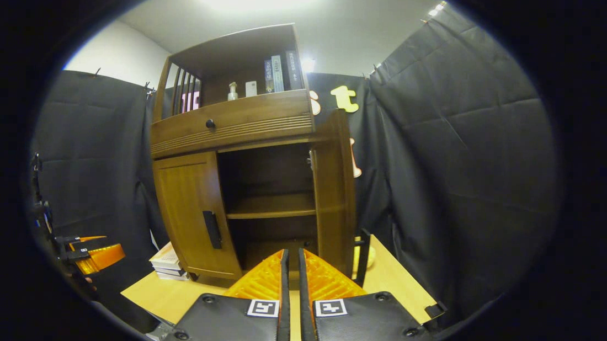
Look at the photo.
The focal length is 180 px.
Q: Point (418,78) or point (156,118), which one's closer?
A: point (156,118)
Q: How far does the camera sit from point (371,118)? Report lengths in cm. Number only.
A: 121.2
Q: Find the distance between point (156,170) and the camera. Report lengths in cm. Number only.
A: 44.7
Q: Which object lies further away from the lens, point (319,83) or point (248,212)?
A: point (319,83)
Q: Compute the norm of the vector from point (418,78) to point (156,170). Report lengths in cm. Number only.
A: 127.7
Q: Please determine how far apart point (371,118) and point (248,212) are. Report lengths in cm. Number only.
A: 113.4
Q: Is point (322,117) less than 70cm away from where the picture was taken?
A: no
